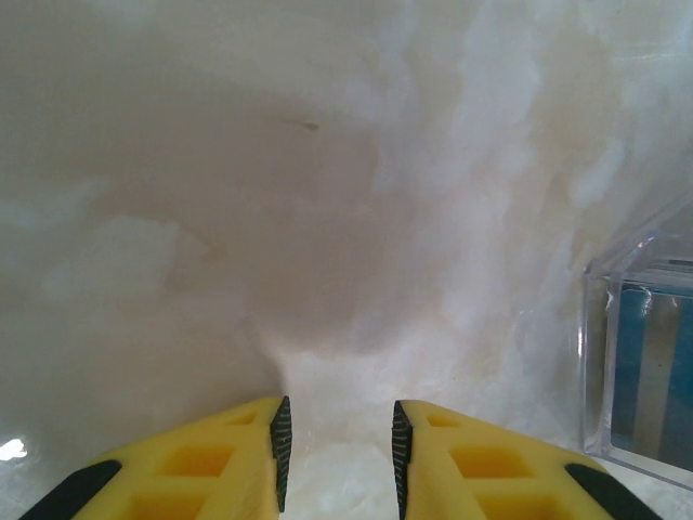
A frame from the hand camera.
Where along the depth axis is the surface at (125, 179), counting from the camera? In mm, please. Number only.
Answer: 66
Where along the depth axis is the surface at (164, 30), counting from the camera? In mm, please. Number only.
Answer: 62
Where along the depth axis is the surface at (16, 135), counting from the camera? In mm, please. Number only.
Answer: 58
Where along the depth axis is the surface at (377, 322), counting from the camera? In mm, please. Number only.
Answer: 103
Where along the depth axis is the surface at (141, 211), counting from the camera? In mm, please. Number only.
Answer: 69
